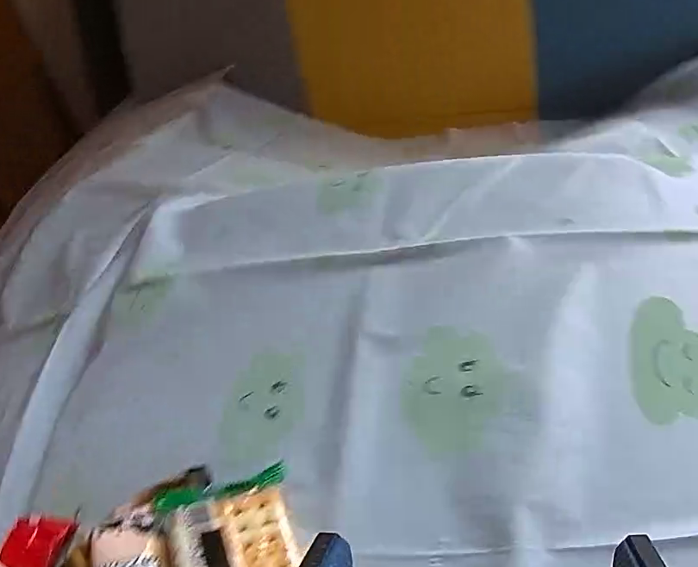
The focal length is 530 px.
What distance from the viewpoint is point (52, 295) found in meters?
0.413

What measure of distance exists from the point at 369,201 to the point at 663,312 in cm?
19.3

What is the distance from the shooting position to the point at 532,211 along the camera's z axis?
0.946 ft

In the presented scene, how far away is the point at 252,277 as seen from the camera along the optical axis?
1.037ft

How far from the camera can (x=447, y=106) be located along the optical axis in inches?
31.94

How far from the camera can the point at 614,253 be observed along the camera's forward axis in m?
0.247

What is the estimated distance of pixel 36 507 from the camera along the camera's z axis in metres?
0.249

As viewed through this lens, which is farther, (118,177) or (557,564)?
(118,177)

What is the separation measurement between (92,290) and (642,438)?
37.8cm

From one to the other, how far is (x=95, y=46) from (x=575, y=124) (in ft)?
3.219

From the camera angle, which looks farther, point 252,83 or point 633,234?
point 252,83

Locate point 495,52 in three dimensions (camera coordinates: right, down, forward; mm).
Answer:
(197, -364, 740)

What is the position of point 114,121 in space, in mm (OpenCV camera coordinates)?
(-444, -315, 888)

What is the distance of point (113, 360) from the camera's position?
30.5 centimetres

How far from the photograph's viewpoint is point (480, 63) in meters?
0.757

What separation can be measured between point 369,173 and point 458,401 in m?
0.204

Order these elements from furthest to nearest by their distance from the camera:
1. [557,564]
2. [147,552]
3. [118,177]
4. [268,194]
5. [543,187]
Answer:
1. [118,177]
2. [268,194]
3. [543,187]
4. [147,552]
5. [557,564]

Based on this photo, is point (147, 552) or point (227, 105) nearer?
point (147, 552)

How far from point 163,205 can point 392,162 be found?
0.391m

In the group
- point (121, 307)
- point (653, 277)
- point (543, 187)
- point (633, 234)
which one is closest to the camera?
point (653, 277)

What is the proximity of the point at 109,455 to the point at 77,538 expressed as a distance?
0.048 meters

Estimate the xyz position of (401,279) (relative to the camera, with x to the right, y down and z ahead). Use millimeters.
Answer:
(27, -2, 277)

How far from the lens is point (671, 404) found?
0.179 m
